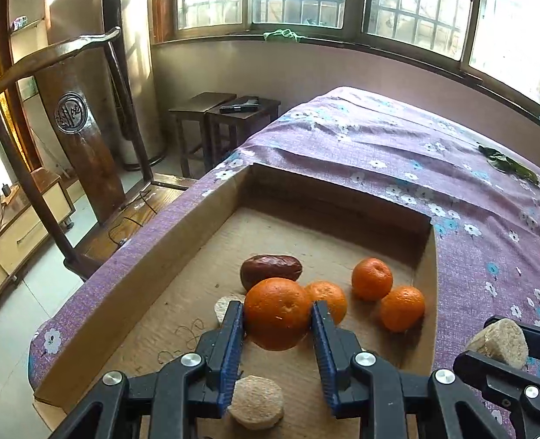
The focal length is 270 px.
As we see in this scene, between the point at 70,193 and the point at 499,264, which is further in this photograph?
the point at 70,193

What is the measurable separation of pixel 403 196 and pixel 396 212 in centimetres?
9.5

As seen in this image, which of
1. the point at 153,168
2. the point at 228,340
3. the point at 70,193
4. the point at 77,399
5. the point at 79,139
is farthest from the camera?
the point at 153,168

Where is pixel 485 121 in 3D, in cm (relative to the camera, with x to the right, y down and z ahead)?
(107.6, -52.1, 95.0)

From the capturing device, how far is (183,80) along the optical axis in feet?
5.292

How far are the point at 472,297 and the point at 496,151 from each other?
1.592ft

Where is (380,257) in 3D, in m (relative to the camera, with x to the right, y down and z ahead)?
(0.106, 0.036, 0.239)

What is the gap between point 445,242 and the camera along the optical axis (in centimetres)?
26.0

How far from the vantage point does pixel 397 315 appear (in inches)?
6.43

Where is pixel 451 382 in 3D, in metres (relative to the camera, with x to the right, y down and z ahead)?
(0.055, 0.048, 0.055)

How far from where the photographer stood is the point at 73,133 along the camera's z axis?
496 mm

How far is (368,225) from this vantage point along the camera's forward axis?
26.3 centimetres

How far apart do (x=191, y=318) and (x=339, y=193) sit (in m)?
0.181

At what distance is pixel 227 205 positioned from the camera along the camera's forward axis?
26.8 centimetres

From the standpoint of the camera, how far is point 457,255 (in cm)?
24.5

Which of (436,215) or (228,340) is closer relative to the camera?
(228,340)

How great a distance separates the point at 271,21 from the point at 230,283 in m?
1.762

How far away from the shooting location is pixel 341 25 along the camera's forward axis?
1.179 meters

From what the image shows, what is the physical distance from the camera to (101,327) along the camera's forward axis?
0.145 metres

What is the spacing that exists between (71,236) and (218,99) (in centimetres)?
120.6

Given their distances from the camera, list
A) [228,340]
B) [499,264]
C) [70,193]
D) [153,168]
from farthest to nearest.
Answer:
[153,168], [70,193], [499,264], [228,340]

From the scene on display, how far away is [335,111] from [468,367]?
1.725 feet

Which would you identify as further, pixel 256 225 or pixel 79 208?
pixel 79 208
